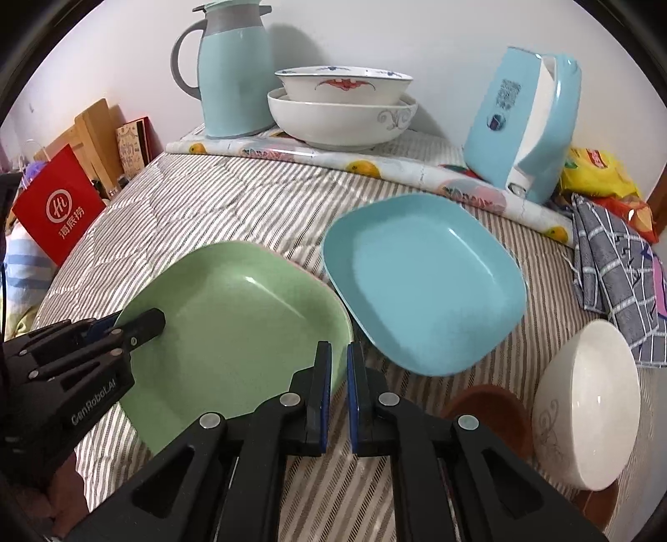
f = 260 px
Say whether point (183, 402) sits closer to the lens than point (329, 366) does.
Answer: no
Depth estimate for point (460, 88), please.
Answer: approx. 285 mm
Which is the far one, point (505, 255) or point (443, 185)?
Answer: point (443, 185)
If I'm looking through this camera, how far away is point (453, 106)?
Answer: approx. 313 mm
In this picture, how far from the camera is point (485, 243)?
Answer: approx. 190 mm
